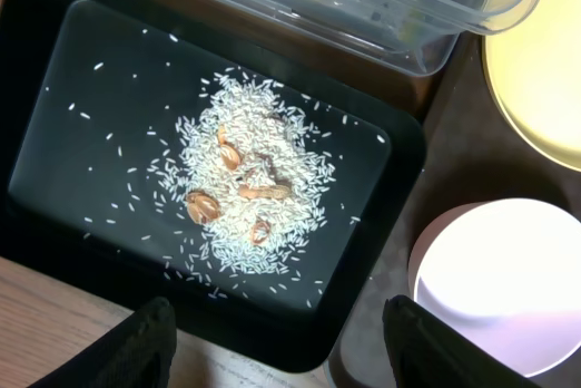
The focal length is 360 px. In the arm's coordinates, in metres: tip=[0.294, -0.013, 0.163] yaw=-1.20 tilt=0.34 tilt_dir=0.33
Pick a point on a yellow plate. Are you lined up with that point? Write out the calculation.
Yellow plate: pixel (557, 60)
Going straight down, the gripper lands at: (271, 209)
Error right in the picture ≈ 0.199 m
Error up in the picture ≈ 0.107 m
Picture right, in the arm's axes = (cos(yaw), sin(yaw)) = (cos(-1.20), sin(-1.20)) = (0.362, -0.932)
Picture up, in the arm's axes = (-sin(yaw), cos(yaw)) = (0.932, 0.362)
Move = error right · picture right + error up · picture up = 0.199 · (0.362, -0.932) + 0.107 · (0.932, 0.362) = (0.172, -0.147) m
Target = tip + move = (0.294, -0.013) + (0.172, -0.147) = (0.466, -0.160) m
Length of the move = √(0.172² + (-0.147)²) = 0.226 m
Lined up (within 0.02 m)? 0.226 ≥ 0.02, so no
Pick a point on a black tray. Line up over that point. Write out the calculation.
Black tray: pixel (20, 220)
Going straight down, the gripper lands at: (271, 209)
Error right in the picture ≈ -0.189 m
Error up in the picture ≈ -0.014 m
Picture right, in the arm's axes = (cos(yaw), sin(yaw)) = (cos(-1.20), sin(-1.20)) = (0.362, -0.932)
Picture up, in the arm's axes = (-sin(yaw), cos(yaw)) = (0.932, 0.362)
Move = error right · picture right + error up · picture up = -0.189 · (0.362, -0.932) + (-0.014) · (0.932, 0.362) = (-0.081, 0.171) m
Target = tip + move = (0.294, -0.013) + (-0.081, 0.171) = (0.213, 0.158) m
Length of the move = √((-0.081)² + 0.171²) = 0.189 m
Lined up already (within 0.02 m)? 0.189 ≥ 0.02, so no
